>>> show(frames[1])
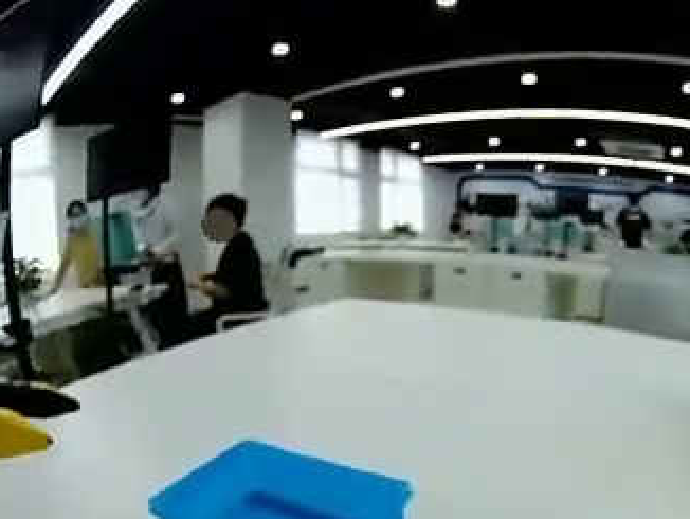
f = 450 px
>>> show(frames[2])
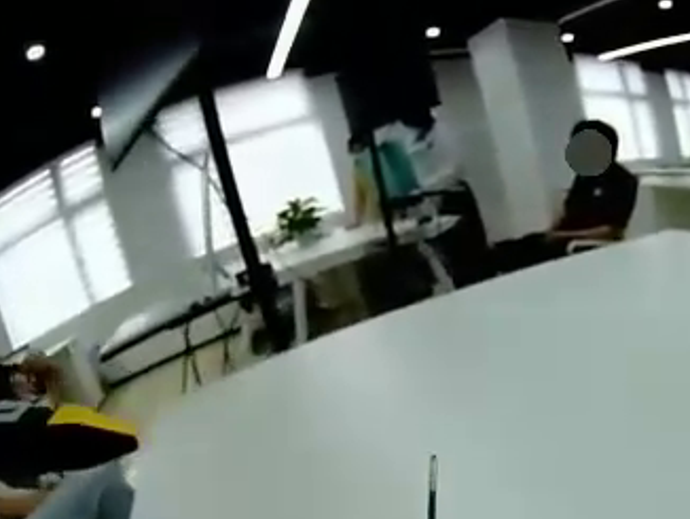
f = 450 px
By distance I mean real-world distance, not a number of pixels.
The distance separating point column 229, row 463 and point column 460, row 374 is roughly 0.248 meters.
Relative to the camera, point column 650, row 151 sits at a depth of 4.271 meters.
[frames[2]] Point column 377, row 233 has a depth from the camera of 2.225 meters.
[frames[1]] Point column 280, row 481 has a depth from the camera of 0.345 meters.
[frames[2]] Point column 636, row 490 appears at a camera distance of 0.197 meters.
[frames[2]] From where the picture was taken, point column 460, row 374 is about 0.432 meters away.
